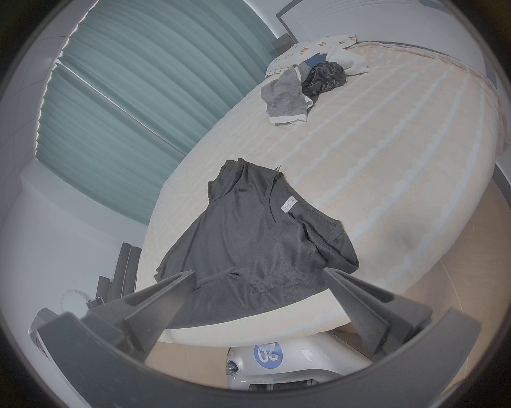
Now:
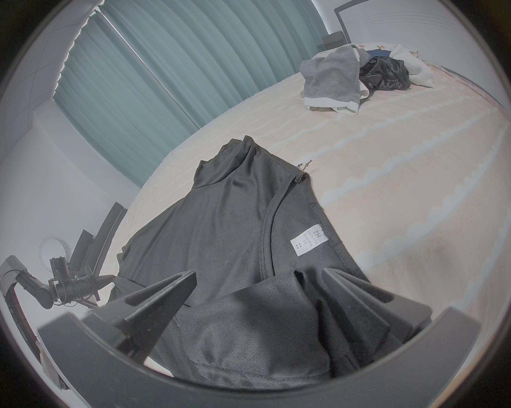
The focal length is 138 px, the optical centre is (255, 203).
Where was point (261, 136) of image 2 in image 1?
[247, 154]
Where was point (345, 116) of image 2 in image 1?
[299, 126]
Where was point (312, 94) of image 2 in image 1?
[274, 114]
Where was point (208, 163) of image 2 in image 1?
[214, 182]
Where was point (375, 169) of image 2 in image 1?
[316, 158]
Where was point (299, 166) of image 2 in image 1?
[276, 169]
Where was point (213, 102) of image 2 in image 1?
[192, 128]
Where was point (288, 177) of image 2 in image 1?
[271, 177]
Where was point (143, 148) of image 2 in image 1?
[137, 185]
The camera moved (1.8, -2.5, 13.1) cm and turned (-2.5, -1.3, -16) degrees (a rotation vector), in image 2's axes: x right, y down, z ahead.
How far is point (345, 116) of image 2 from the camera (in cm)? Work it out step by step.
In image 1: (299, 126)
Lens distortion: too large to triangulate
Depth ≈ 20.4 cm
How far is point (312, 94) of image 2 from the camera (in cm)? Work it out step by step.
In image 1: (274, 114)
Lens distortion: too large to triangulate
Depth ≈ 25.6 cm
